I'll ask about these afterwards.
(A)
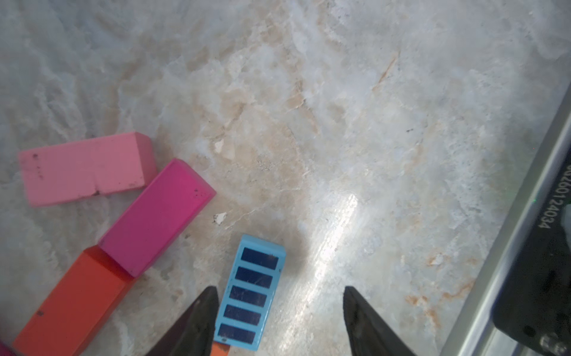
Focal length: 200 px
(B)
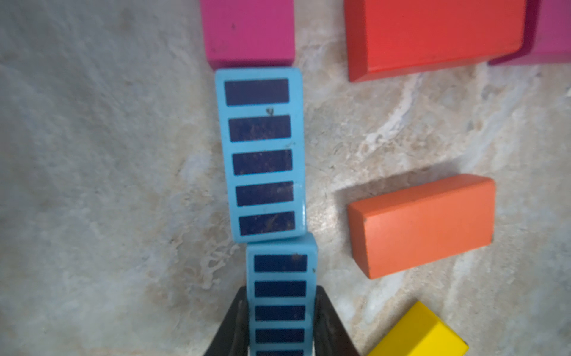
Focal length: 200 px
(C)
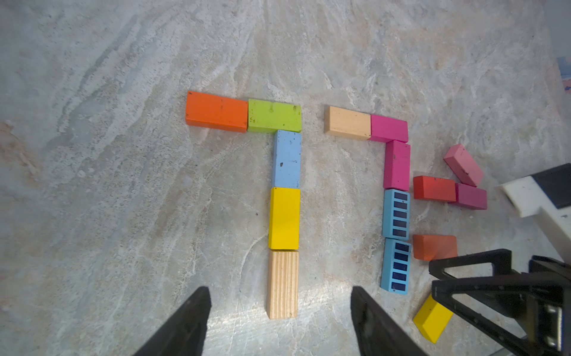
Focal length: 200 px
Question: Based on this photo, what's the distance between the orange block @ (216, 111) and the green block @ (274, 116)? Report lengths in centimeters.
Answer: 6.1 centimeters

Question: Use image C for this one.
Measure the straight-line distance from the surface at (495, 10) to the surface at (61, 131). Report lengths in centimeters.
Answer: 71.5 centimeters

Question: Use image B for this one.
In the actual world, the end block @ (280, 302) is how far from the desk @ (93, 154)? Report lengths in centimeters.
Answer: 9.3 centimeters

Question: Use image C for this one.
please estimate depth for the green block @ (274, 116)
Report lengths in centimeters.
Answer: 22.1 centimeters

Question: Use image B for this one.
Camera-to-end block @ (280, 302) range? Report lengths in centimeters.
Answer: 8.2 centimeters

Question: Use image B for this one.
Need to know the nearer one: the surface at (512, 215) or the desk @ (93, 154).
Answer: the desk @ (93, 154)

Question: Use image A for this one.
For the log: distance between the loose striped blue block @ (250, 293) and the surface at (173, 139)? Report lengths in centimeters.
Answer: 10.0 centimeters

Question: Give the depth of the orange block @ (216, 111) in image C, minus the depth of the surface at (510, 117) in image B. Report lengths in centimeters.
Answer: 10.9 centimeters

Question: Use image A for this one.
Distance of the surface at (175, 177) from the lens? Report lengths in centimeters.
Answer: 11.2 centimeters

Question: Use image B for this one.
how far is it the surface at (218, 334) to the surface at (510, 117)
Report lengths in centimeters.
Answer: 15.4 centimeters

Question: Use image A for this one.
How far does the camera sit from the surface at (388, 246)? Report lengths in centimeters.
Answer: 14.0 centimeters

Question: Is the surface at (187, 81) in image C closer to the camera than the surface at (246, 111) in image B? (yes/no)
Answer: no

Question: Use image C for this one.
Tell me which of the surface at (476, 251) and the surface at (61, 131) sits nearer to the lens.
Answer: the surface at (61, 131)

